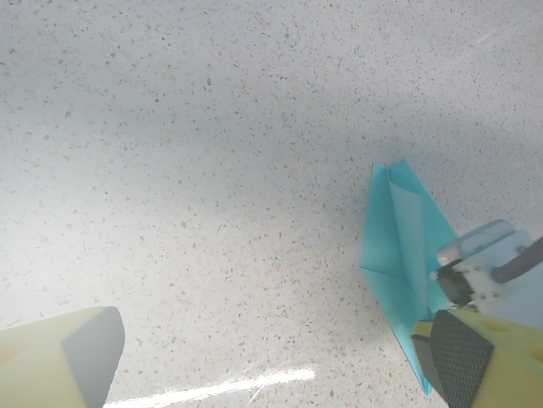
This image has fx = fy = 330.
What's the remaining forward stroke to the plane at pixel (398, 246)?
Approx. 18.7 centimetres

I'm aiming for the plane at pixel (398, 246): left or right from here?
Right

